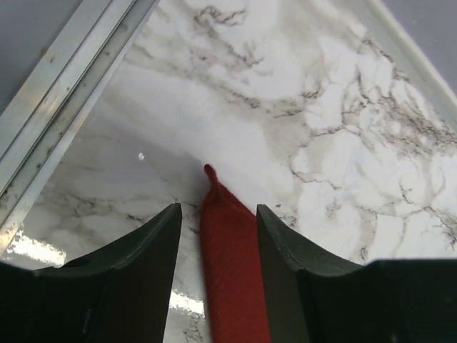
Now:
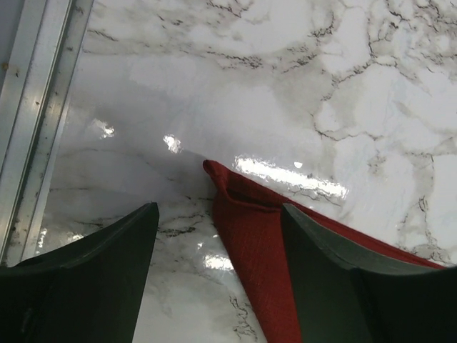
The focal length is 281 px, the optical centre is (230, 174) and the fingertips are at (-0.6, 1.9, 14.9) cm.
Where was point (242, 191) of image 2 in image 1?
[228, 200]
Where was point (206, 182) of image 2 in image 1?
[193, 189]
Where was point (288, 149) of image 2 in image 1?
[266, 179]
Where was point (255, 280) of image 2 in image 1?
[219, 284]
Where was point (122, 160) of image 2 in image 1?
[128, 153]
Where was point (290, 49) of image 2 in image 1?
[283, 101]
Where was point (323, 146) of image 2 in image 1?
[293, 184]
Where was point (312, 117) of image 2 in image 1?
[289, 158]
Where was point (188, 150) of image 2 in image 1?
[185, 158]
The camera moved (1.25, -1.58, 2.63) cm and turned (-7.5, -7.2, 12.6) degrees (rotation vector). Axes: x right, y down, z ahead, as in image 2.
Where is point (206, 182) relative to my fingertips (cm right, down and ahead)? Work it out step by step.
In image 1: (193, 189)
Lens distortion: small
Corrected for the turn = (193, 189) rotated by (7.5, 7.2, -12.6) degrees = (228, 156)
Parallax in y = 156 − 182 = -26 px
Pixels from centre = 156 − 174 = -18 px
Depth = (focal length × move down − pixels from centre × move ahead) ÷ parallax = (281 × (-1.58) − (-18) × 2.63) ÷ (-26) = (-443.98 − (-47.34)) ÷ (-26) = -396.64 ÷ (-26) = 15.3 cm
Right of the camera = (x − centre x) × depth ÷ focal length = (206 − 230) × 15.3 ÷ 281 = -1.3 cm
Down from the camera = (y − centre y) × depth ÷ focal length = (182 − 174) × 15.3 ÷ 281 = 0.4 cm
From the fingertips = (right, down, depth) − fingertips = (-1.3, 0.4, 15.3) − (-0.6, 1.9, 14.9) = (-0.7, -1.5, 0.4) cm
Between the fingers? maybe
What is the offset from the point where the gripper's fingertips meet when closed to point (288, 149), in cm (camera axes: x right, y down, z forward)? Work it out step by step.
In image 1: (266, 179)
Lens distortion: small
Corrected for the turn = (266, 179) rotated by (7.5, 7.2, -12.6) degrees = (299, 130)
Parallax in y = 130 − 149 = -19 px
Pixels from centre = 130 − 174 = -44 px
Depth = (focal length × move down − pixels from centre × move ahead) ÷ parallax = (281 × (-1.58) − (-44) × 2.63) ÷ (-19) = (-443.98 − (-115.72)) ÷ (-19) = -328.26 ÷ (-19) = 17.3 cm
Right of the camera = (x − centre x) × depth ÷ focal length = (288 − 230) × 17.3 ÷ 281 = 3.6 cm
Down from the camera = (y − centre y) × depth ÷ focal length = (149 − 174) × 17.3 ÷ 281 = -1.5 cm
From the fingertips = (right, down, depth) − fingertips = (3.6, -1.5, 17.3) − (-0.6, 1.9, 14.9) = (4.2, -3.4, 2.4) cm
Between the fingers? no
